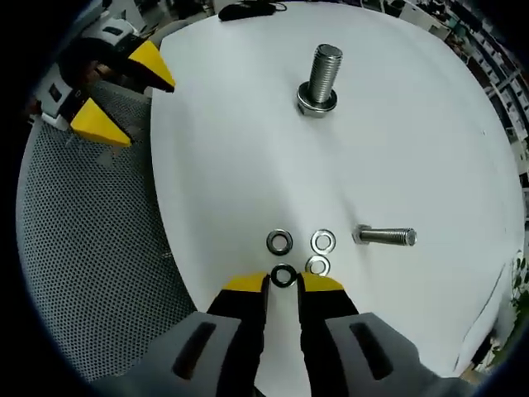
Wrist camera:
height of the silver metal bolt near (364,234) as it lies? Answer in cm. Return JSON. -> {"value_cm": 6.0}
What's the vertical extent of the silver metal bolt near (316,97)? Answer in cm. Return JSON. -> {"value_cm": 6.7}
